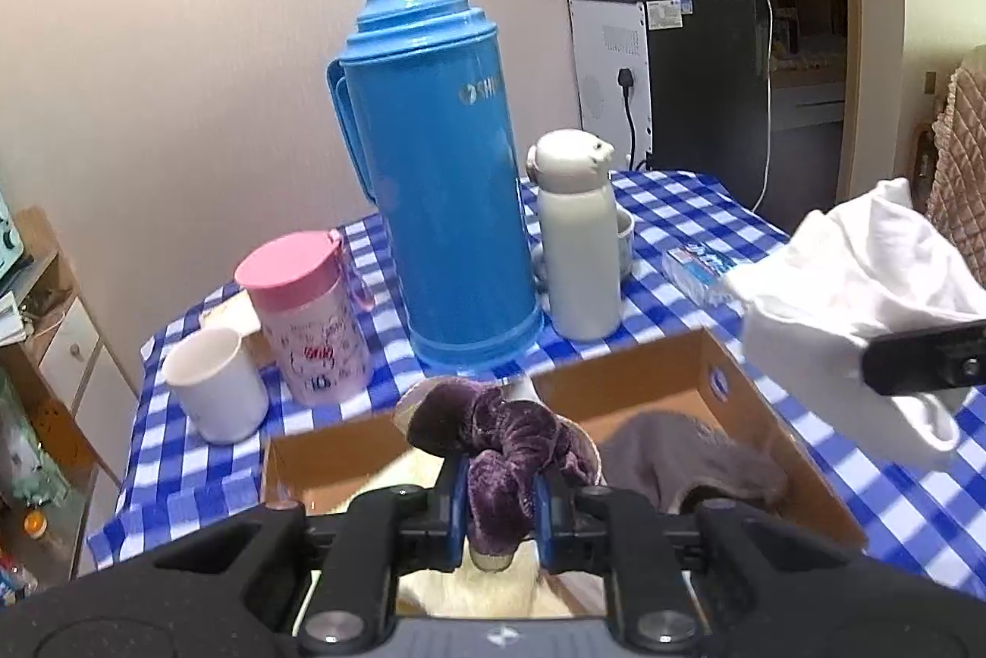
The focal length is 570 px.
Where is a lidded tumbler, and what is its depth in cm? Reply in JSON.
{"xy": [309, 316], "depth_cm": 45.0}
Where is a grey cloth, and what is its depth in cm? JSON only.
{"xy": [692, 461], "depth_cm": 29.6}
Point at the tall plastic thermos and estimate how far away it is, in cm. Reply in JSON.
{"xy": [442, 172], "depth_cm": 41.6}
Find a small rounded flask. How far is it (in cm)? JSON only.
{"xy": [582, 240], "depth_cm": 46.7}
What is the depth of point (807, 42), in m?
3.069
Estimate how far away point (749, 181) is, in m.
1.041
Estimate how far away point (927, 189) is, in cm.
166.5
